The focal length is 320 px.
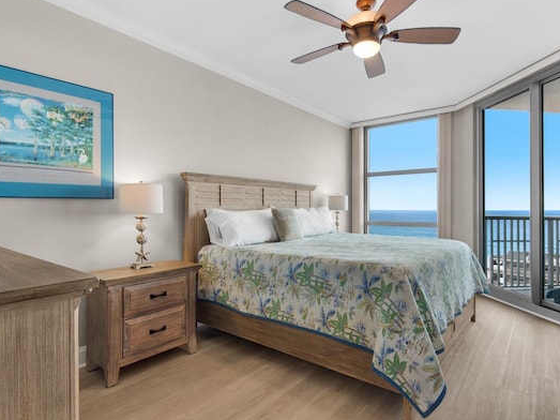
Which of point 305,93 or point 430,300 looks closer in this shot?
point 430,300

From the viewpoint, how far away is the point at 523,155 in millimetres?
3620

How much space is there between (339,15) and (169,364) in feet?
9.68

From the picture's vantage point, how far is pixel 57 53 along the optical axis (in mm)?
2382

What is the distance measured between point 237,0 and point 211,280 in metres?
2.18

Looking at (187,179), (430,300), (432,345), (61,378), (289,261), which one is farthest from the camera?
(187,179)

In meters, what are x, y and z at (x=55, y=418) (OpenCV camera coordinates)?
(-0.47, 0.44, 0.72)

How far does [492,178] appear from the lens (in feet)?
13.4

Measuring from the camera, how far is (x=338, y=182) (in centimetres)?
541

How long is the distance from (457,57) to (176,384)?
3.74 meters

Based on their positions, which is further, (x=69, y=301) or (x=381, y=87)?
(x=381, y=87)

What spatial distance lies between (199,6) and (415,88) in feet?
8.89

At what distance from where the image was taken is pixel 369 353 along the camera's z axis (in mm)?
1828

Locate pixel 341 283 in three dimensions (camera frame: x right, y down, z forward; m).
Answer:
(0.39, 0.46, 1.97)

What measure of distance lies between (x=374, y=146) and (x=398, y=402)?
458 centimetres

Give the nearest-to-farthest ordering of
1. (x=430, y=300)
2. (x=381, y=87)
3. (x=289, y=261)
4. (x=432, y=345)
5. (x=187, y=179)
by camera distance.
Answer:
1. (x=432, y=345)
2. (x=430, y=300)
3. (x=289, y=261)
4. (x=187, y=179)
5. (x=381, y=87)

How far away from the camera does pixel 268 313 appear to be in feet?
7.70

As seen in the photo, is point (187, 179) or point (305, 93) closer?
point (187, 179)

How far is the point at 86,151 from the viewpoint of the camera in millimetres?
2498

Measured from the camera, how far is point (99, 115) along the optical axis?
256 cm

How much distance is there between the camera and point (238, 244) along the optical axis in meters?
2.90

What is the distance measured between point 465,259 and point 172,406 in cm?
248

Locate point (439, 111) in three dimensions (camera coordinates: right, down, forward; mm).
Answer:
(2382, -1457, 4619)
